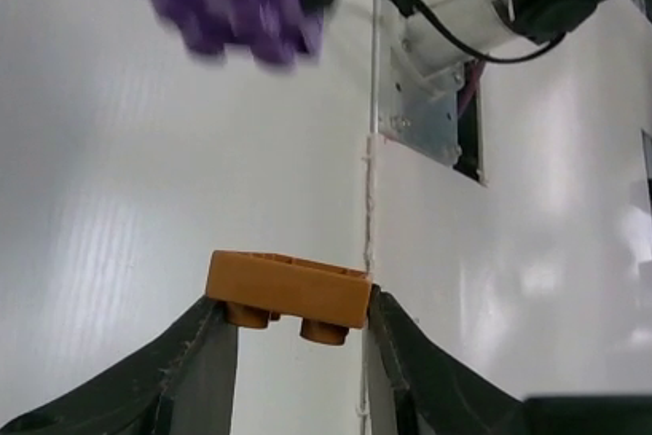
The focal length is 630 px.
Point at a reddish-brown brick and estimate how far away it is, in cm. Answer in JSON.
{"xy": [289, 290], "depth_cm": 12.1}
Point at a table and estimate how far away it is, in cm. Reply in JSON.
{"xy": [7, 198], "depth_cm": 25.2}
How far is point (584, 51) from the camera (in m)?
0.730
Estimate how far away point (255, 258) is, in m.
0.121
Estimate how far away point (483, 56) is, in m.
0.436
